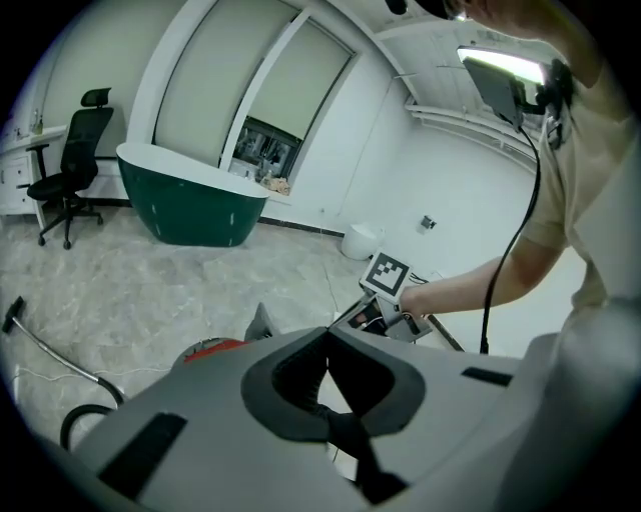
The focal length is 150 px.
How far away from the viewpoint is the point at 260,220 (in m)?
1.842

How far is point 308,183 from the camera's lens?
1.864m

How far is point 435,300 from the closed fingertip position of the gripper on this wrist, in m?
0.212

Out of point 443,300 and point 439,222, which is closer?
point 443,300

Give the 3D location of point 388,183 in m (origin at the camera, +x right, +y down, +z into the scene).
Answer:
(1.090, -1.218, 2.326)

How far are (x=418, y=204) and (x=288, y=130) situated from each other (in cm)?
202.7

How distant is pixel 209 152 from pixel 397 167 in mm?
2658

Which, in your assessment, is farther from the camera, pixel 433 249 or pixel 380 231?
pixel 380 231

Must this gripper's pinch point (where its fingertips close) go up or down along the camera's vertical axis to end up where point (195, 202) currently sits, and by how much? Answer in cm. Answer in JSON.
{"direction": "up", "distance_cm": 40.1}

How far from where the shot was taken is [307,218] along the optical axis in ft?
7.256

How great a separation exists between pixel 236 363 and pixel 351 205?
259.1 cm

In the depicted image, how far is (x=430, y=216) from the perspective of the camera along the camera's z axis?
1.870m

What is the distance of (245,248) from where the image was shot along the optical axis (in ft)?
4.350

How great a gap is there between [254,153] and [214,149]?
1.521 feet

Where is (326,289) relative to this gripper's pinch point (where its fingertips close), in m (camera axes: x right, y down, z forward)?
(0.012, 0.272, 1.291)

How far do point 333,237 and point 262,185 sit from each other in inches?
56.75

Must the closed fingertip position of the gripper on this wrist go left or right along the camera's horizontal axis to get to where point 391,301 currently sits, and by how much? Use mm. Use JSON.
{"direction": "right", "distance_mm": 91}

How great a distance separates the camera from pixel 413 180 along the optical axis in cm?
202.9

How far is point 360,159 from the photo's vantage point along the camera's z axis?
6.430 feet

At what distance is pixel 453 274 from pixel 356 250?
4.550 ft

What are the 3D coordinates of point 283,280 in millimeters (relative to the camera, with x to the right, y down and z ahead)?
(-336, 216, 1242)

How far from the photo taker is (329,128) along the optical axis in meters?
1.494

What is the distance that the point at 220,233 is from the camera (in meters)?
1.077

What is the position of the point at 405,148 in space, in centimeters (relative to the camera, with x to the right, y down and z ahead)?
(137.7, -181.4, 208.0)

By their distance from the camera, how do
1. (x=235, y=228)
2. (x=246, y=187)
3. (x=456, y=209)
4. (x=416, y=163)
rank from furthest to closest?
(x=416, y=163) > (x=456, y=209) > (x=246, y=187) > (x=235, y=228)

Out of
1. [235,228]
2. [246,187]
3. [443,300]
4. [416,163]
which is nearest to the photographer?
[443,300]

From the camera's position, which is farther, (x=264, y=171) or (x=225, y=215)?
(x=264, y=171)
